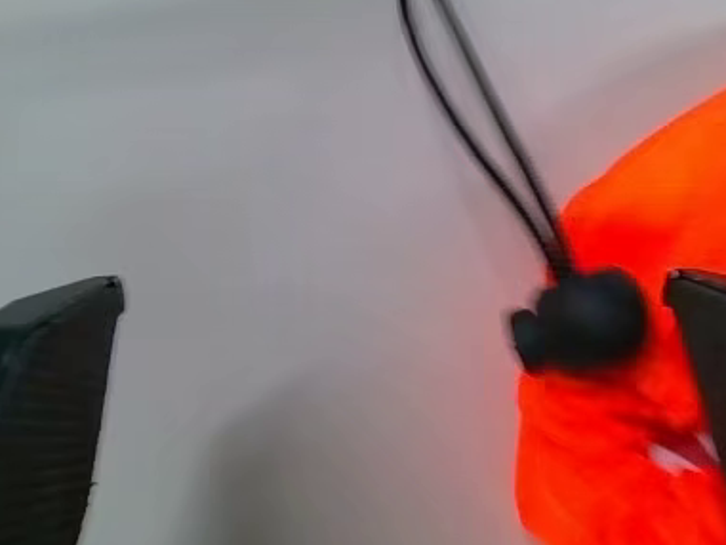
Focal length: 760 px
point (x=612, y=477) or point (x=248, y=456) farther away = point (x=248, y=456)
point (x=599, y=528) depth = 10 centimetres
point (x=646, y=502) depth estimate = 10 centimetres
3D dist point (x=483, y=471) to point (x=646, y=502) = 3 centimetres
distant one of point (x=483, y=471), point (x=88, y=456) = point (x=483, y=471)
